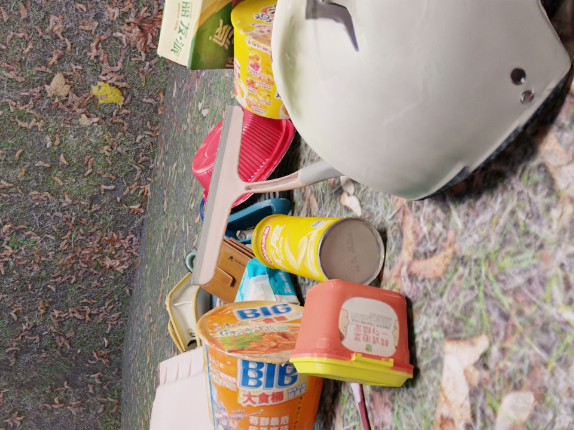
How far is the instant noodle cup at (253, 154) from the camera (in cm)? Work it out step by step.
Opposite edges: (191, 171), (295, 129)
Physical size across the line of sight ≈ 16.7 cm
Apparent size = sqrt((295 - 191)^2 + (171 - 129)^2) = 112 px
Focal length ≈ 550 px
Depth = focal length * physical size / apparent size = 550 * 16.7 / 112 = 82.0 cm
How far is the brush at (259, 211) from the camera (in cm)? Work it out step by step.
Opposite edges: (227, 238), (283, 196)
Physical size across the line of sight ≈ 10.2 cm
Apparent size = sqrt((283 - 227)^2 + (238 - 196)^2) = 70 px
Depth = focal length * physical size / apparent size = 550 * 10.2 / 70 = 80.1 cm
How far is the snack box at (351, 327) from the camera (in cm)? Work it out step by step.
Opposite edges: (290, 352), (409, 352)
Physical size across the line of sight ≈ 10.2 cm
Apparent size = 409 - 290 = 119 px
Depth = focal length * physical size / apparent size = 550 * 10.2 / 119 = 47.1 cm
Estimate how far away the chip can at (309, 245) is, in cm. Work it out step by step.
Opposite edges: (250, 243), (384, 253)
Physical size across the line of sight ≈ 14.8 cm
Apparent size = sqrt((384 - 250)^2 + (253 - 243)^2) = 134 px
Depth = focal length * physical size / apparent size = 550 * 14.8 / 134 = 60.7 cm
